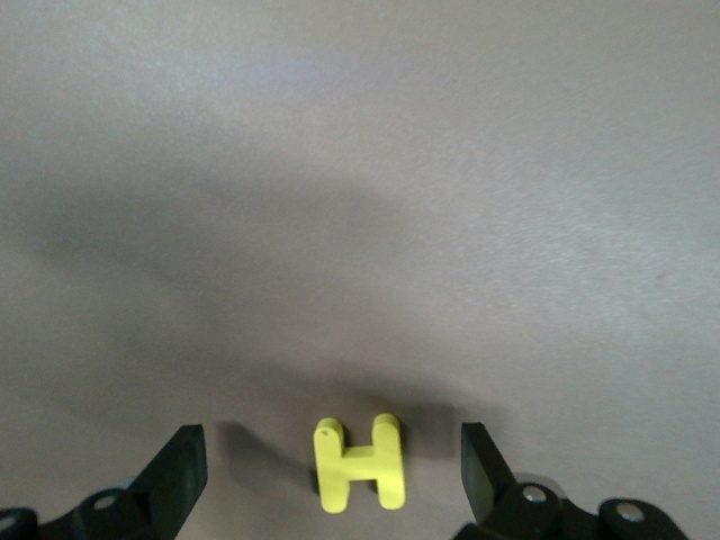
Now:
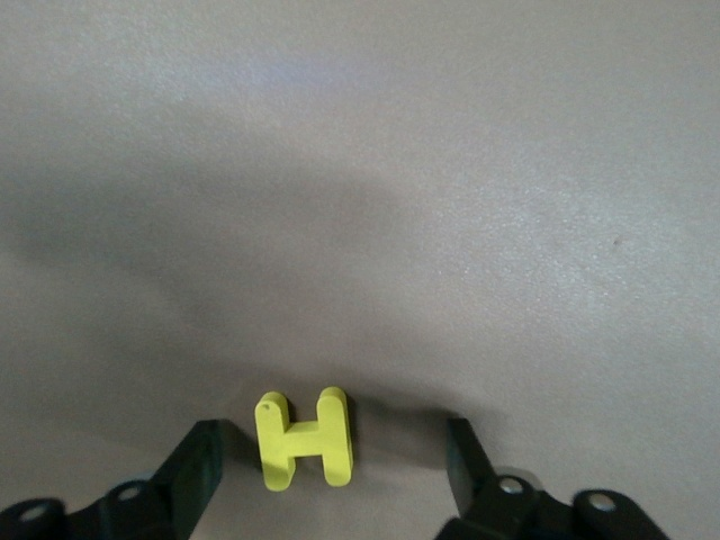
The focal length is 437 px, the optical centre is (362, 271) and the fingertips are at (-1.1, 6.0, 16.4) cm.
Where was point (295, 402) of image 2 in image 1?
[349, 427]
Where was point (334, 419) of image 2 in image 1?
[389, 445]
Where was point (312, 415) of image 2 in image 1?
[366, 440]
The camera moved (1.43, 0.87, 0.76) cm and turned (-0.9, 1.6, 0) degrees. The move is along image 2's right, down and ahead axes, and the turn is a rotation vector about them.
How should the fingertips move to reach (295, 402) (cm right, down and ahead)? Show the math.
In image 1: (349, 427)
Lens distortion: small
With the camera's turn undone = (349, 427) rotated by (0.9, -1.6, 0) degrees = (337, 419)
Shift in x = 337 − 295 = 42 px
Pixels from centre = 337 − 362 = -25 px
Depth = (focal length × move right − pixels from centre × move ahead) ÷ shift = (437 × 1.43 − (-25) × 0.76) ÷ 42 = (624.91 − (-19)) ÷ 42 = 643.91 ÷ 42 = 15.3 cm
Right of the camera = (x − centre x) × depth ÷ focal length = (295 − 362) × 15.3 ÷ 437 = -2.3 cm
Down from the camera = (y − centre y) × depth ÷ focal length = (402 − 271) × 15.3 ÷ 437 = 4.6 cm
Offset = (right, down, depth) − fingertips = (-2.3, 4.6, 15.3) − (-1.1, 6.0, 16.4) = (-1.2, -1.4, -1.1) cm
Between the fingers? maybe
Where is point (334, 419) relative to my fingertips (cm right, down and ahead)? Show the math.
In image 1: (389, 445)
Lens distortion: small
With the camera's turn undone = (389, 445) rotated by (0.9, -1.6, 0) degrees = (377, 437)
Shift in x = 377 − 334 = 43 px
Pixels from centre = 377 − 362 = 15 px
Depth = (focal length × move right − pixels from centre × move ahead) ÷ shift = (437 × 1.43 − 15 × 0.76) ÷ 43 = (624.91 − 11.4) ÷ 43 = 613.51 ÷ 43 = 14.3 cm
Right of the camera = (x − centre x) × depth ÷ focal length = (334 − 362) × 14.3 ÷ 437 = -0.9 cm
Down from the camera = (y − centre y) × depth ÷ focal length = (419 − 271) × 14.3 ÷ 437 = 4.8 cm
Offset = (right, down, depth) − fingertips = (-0.9, 4.8, 14.3) − (-1.1, 6.0, 16.4) = (0.2, -1.2, -2.1) cm
Between the fingers? maybe
